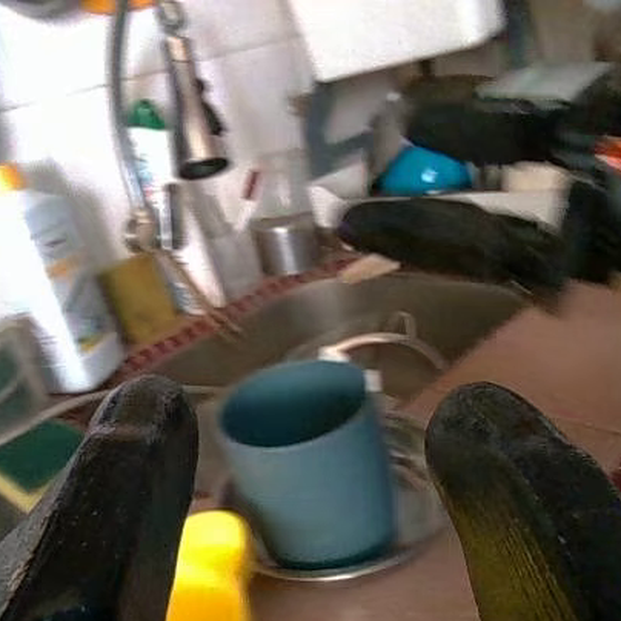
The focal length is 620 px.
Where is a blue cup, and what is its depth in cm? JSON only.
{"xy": [305, 458], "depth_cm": 27.5}
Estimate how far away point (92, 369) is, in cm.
62.9
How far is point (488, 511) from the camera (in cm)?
8.2
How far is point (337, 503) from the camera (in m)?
0.290
